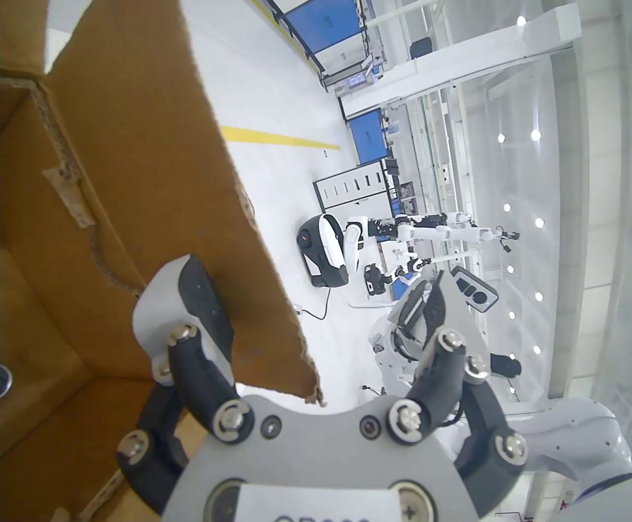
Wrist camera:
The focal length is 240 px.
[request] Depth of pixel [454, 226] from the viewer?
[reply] 195.3 centimetres.
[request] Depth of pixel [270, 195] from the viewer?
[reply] 192.8 centimetres.
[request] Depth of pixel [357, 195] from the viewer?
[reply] 290.5 centimetres.
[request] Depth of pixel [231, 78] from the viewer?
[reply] 166.3 centimetres.
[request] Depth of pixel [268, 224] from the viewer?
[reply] 182.6 centimetres.
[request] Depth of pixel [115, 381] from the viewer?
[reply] 20.9 centimetres.
